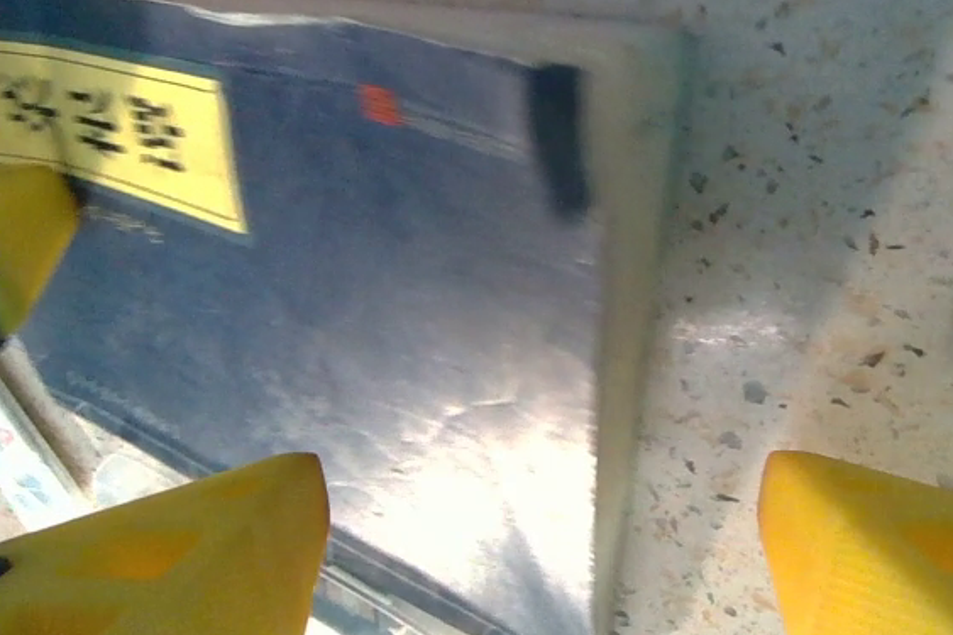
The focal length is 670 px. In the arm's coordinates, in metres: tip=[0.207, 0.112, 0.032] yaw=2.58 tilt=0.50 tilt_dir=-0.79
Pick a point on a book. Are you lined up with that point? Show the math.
Book: pixel (366, 246)
Where the gripper would land: (597, 414)
Offset right in the picture ≈ -0.043 m
Offset up in the picture ≈ 0.024 m
Picture right, in the arm's axes = (cos(yaw), sin(yaw)) = (cos(2.58), sin(2.58)) = (-0.846, 0.533)
Picture up, in the arm's axes = (-sin(yaw), cos(yaw)) = (-0.533, -0.846)
Move = offset right × picture right + offset up × picture up = -0.043 × (-0.846, 0.533) + 0.024 × (-0.533, -0.846) = (0.024, -0.043) m
Goal = tip + move = (0.207, 0.112) + (0.024, -0.043) = (0.231, 0.069) m
Distance to move = √(0.024² + (-0.043)²) = 0.049 m
Lined up (within 0.02 m)? 0.049 ≥ 0.02, so no
